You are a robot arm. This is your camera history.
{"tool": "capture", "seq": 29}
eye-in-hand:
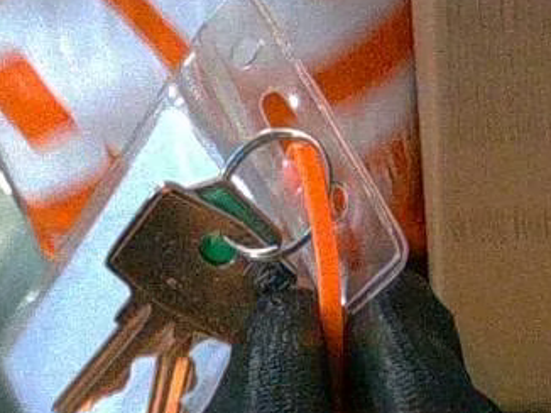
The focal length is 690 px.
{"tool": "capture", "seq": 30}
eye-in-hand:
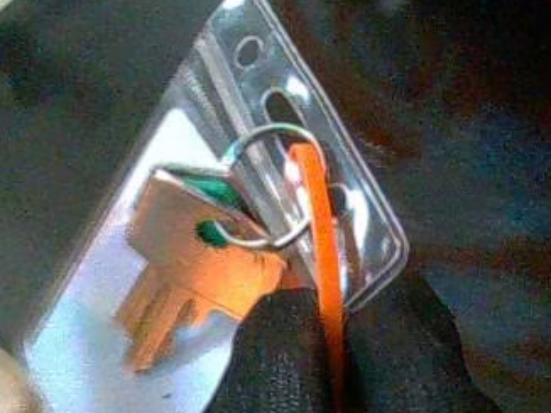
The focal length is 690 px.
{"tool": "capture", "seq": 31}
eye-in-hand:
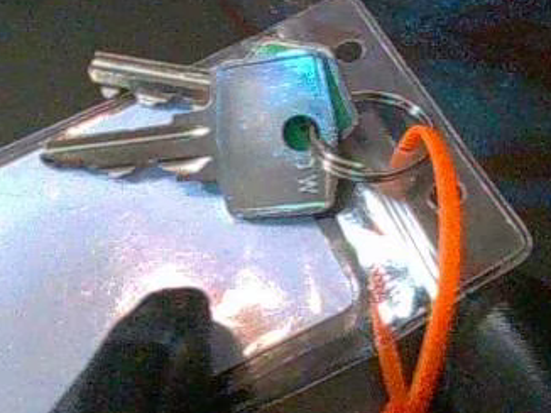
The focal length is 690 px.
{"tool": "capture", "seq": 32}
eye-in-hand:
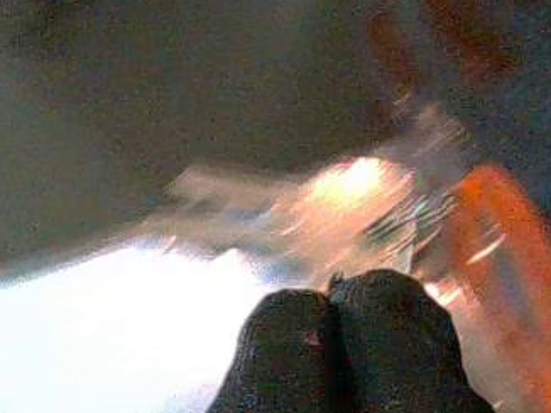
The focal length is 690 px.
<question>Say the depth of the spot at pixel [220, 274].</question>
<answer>4.9 inches</answer>
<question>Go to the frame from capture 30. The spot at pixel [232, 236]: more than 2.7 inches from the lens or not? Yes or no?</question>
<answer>Yes</answer>
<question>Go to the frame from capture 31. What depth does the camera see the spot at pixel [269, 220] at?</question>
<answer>4.6 inches</answer>
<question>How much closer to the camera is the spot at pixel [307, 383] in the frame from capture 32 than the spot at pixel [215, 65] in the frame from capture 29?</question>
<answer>2.0 inches</answer>
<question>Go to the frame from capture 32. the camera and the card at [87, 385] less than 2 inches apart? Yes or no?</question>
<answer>No</answer>
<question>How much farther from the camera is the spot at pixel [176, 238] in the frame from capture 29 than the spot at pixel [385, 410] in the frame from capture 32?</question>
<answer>1.7 inches</answer>
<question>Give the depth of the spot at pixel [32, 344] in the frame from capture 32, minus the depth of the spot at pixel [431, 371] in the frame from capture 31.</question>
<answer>1.1 inches</answer>
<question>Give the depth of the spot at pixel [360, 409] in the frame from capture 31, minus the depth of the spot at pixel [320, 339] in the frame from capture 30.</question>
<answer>0.9 inches</answer>
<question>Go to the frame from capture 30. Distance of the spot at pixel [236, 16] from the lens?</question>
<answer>4.9 inches</answer>
